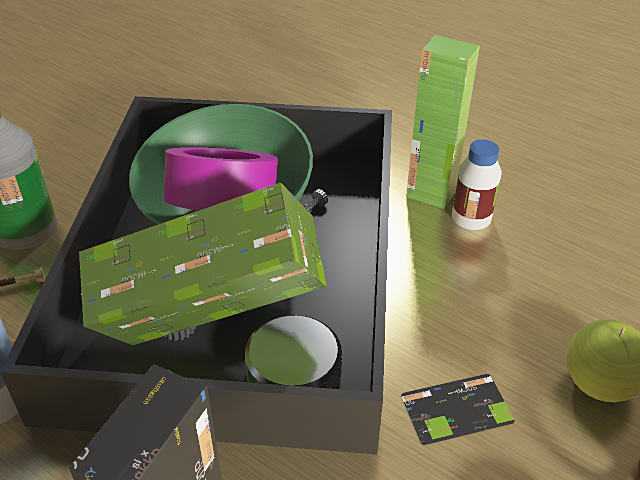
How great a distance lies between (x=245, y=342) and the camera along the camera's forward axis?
70.9cm

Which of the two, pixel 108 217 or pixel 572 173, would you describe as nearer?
pixel 108 217

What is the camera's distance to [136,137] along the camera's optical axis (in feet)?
2.867

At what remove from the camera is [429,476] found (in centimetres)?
61.3

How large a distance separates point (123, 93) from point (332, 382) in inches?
22.35

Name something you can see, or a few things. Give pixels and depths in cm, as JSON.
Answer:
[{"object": "bottle", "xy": [477, 186], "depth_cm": 79.0}, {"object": "box", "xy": [201, 267], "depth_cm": 61.9}]

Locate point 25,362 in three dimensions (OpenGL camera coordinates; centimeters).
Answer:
(-24.1, -10.0, -62.0)

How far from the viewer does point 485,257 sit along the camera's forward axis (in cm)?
79.9

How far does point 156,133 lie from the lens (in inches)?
31.43

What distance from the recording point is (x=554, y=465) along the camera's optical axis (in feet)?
2.037

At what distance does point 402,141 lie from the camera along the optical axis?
3.118ft

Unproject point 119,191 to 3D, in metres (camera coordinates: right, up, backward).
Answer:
(-0.219, 0.053, -0.826)

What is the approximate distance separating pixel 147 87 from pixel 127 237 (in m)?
0.442

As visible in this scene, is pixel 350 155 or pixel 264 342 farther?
pixel 350 155

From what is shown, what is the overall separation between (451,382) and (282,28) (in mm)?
687

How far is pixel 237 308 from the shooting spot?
668 mm

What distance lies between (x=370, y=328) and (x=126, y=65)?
0.588 meters

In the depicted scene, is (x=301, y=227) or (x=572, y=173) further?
(x=572, y=173)
